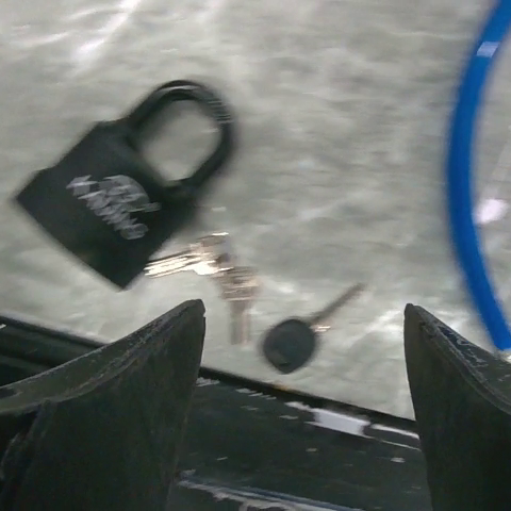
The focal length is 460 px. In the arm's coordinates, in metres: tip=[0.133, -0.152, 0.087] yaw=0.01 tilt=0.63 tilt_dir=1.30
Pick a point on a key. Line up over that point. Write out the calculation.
Key: pixel (240, 284)
Where the gripper would land: (277, 248)
Error right in the picture ≈ -0.019 m
Error up in the picture ≈ -0.019 m
Picture right, in the arm's axes = (cos(yaw), sin(yaw)) = (cos(0.01), sin(0.01)) = (1.000, 0.010)
Picture up, in the arm's axes = (-sin(yaw), cos(yaw)) = (-0.010, 1.000)
Move = error right × picture right + error up × picture up = -0.019 × (1.000, 0.010) + (-0.019) × (-0.010, 1.000) = (-0.019, -0.019) m
Goal = tip + move = (0.133, -0.152) + (-0.019, -0.019) = (0.114, -0.171) m
Distance to move = √((-0.019)² + (-0.019)²) = 0.027 m
Lined up before moving (within 0.02 m)? 0.027 ≥ 0.02, so no
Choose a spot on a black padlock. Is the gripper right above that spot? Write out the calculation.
Black padlock: pixel (105, 204)
Where the gripper would land: (277, 248)
Error right in the picture ≈ -0.071 m
Error up in the picture ≈ 0.027 m
Picture right, in the arm's axes = (cos(yaw), sin(yaw)) = (cos(0.01), sin(0.01)) = (1.000, 0.010)
Picture up, in the arm's axes = (-sin(yaw), cos(yaw)) = (-0.010, 1.000)
Move = error right × picture right + error up × picture up = -0.071 × (1.000, 0.010) + 0.027 × (-0.010, 1.000) = (-0.071, 0.026) m
Goal = tip + move = (0.133, -0.152) + (-0.071, 0.026) = (0.062, -0.126) m
Distance to move = √((-0.071)² + 0.026²) = 0.076 m
Lined up (within 0.02 m)? 0.076 ≥ 0.02, so no
